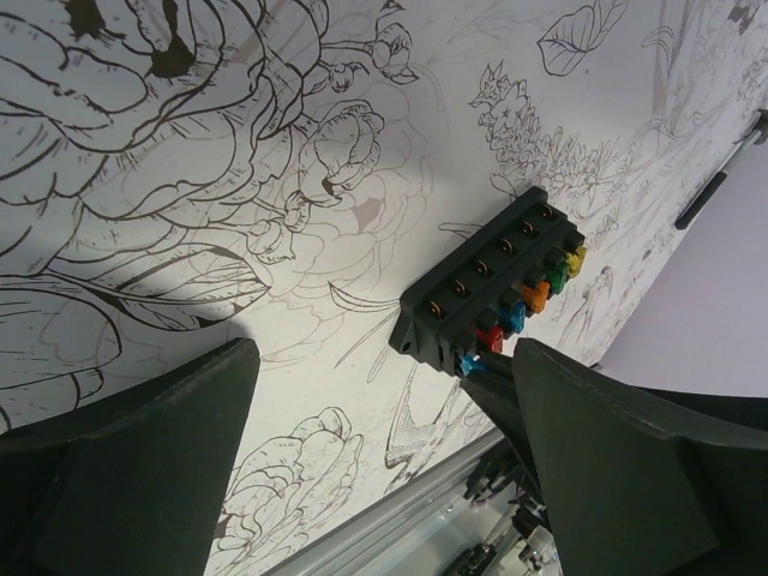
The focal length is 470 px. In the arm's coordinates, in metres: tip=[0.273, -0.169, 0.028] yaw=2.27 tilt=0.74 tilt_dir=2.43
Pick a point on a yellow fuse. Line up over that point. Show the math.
Yellow fuse: at (574, 261)
Going straight down, the gripper lands at: (314, 300)
Gap right in the image ≈ 0.122 m
Gap up in the image ≈ -0.028 m (as if seen from straight overhead; perspective puts the point's pixel above the landing spot)
Image right, in the arm's axes = (cos(yaw), sin(yaw)) = (cos(2.27), sin(2.27)) = (-0.644, 0.765)
Image up, in the arm's axes = (-sin(yaw), cos(yaw)) = (-0.765, -0.644)
Move = gap right × image right + gap up × image up = 0.122 × (-0.644, 0.765) + (-0.028) × (-0.765, -0.644) = (-0.057, 0.111) m
New position = tip + move = (0.273, -0.169) + (-0.057, 0.111) = (0.216, -0.058) m
Length of the move = √((-0.057)² + 0.111²) = 0.125 m
Lined up to begin with (within 0.02 m)? 0.125 ≥ 0.02, so no
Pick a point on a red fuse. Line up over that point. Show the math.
Red fuse: at (492, 339)
Going straight down, the gripper lands at: (314, 300)
Gap right in the image ≈ 0.060 m
Gap up in the image ≈ -0.035 m
Image right, in the arm's axes = (cos(yaw), sin(yaw)) = (cos(2.27), sin(2.27)) = (-0.644, 0.765)
Image up, in the arm's axes = (-sin(yaw), cos(yaw)) = (-0.765, -0.644)
Move = gap right × image right + gap up × image up = 0.060 × (-0.644, 0.765) + (-0.035) × (-0.765, -0.644) = (-0.012, 0.068) m
New position = tip + move = (0.273, -0.169) + (-0.012, 0.068) = (0.261, -0.101) m
Length of the move = √((-0.012)² + 0.068²) = 0.069 m
Lined up to begin with (within 0.02 m)? 0.069 ≥ 0.02, so no
